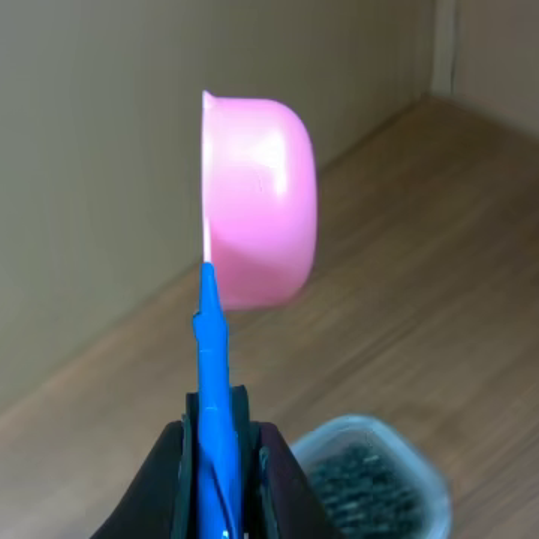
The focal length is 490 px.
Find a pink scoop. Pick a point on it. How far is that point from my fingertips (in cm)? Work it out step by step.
Where the fingertips would meet: pixel (223, 446), depth: about 9.5 cm
Pink scoop: pixel (256, 147), depth: about 13.7 cm
Forward = object depth - fingertip depth = 13.7 - 9.5 = 4.2 cm
Right of the fingertips: about 0.9 cm
Down from the fingertips: about -6.9 cm
Straight-line distance = sqrt(forward^2 + right^2 + down^2) = sqrt(4.2^2 + 0.9^2 + (-6.9)^2) = 8.1 cm
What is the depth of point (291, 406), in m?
0.500
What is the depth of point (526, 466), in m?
0.408
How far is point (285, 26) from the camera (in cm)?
51.1
